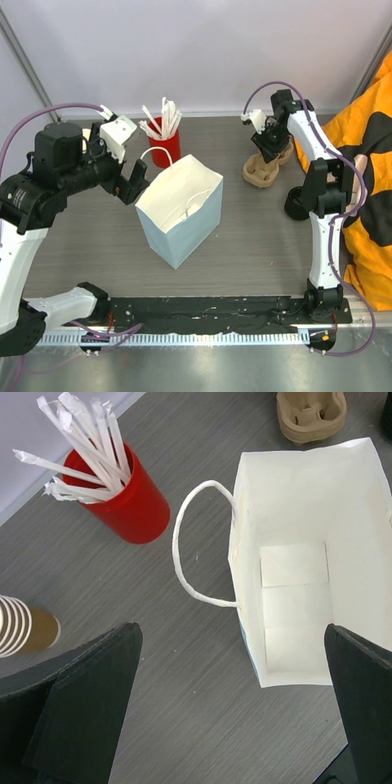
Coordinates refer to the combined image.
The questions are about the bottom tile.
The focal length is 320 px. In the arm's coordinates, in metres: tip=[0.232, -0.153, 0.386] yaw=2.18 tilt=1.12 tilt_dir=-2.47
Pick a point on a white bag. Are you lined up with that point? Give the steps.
White bag: at (303, 498)
Going straight down, the gripper lands at: (249, 645)
Error right in the image ≈ 0.057 m
Error up in the image ≈ 0.170 m
Image right, in the arm's axes = (cos(yaw), sin(yaw)) = (cos(2.18), sin(2.18)) = (-0.572, 0.820)
Image up, in the arm's axes = (-sin(yaw), cos(yaw)) = (-0.820, -0.572)
Move = error right · image right + error up · image up = 0.057 · (-0.572, 0.820) + 0.170 · (-0.820, -0.572) = (-0.172, -0.050) m
New position = tip + move = (0.232, -0.153) + (-0.172, -0.050) = (0.060, -0.203) m
Distance to move = √((-0.172)² + (-0.050)²) = 0.179 m
Lined up (within 0.02 m)? 0.179 ≥ 0.02, so no
